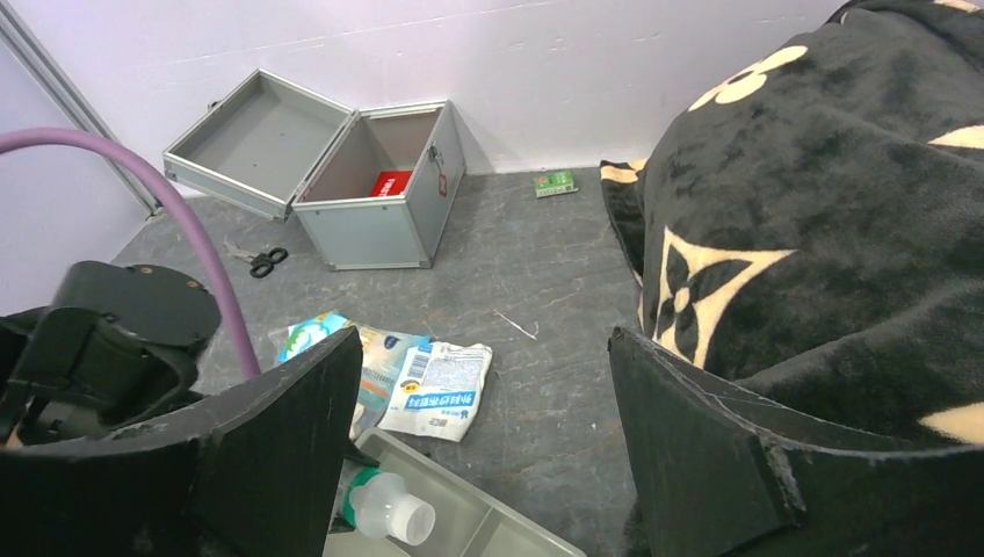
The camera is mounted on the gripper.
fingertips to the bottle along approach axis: 0.6 in
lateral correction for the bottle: left
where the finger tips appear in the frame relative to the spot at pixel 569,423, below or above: above
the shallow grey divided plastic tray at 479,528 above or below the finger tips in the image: below
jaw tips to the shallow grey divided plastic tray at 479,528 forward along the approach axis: 0.8 in
